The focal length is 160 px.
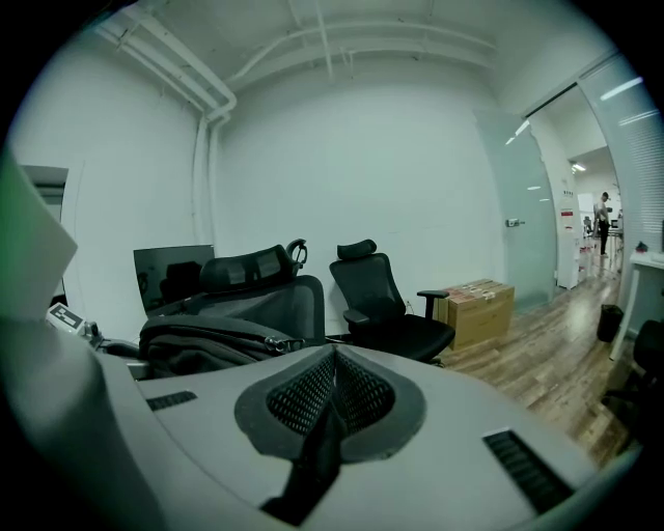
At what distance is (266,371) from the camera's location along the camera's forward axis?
71 millimetres

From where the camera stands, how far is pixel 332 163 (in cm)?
138.4

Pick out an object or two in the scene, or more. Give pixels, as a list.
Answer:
- thin black strip [316, 446]
- metal slider [275, 343]
- bag [202, 340]

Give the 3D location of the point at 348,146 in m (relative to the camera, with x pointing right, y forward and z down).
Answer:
(0.142, 1.348, -1.211)

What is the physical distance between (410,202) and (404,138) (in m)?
0.707

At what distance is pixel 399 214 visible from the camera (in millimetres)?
1388

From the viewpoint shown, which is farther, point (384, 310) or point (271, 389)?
point (384, 310)

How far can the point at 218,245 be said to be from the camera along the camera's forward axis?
1430 millimetres

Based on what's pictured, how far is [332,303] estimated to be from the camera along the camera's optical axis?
1.557m

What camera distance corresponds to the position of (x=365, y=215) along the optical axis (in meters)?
1.423

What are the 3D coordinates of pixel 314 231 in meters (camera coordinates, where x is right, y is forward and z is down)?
(-0.181, 1.471, -0.340)

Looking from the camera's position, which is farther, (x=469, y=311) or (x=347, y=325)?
(x=347, y=325)

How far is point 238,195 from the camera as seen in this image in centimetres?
144.7

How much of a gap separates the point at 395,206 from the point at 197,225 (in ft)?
6.094

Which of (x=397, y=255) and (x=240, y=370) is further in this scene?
(x=397, y=255)

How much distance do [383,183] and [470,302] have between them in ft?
4.331

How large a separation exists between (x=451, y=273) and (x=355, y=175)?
54.24 inches

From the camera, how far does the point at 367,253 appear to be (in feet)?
4.584
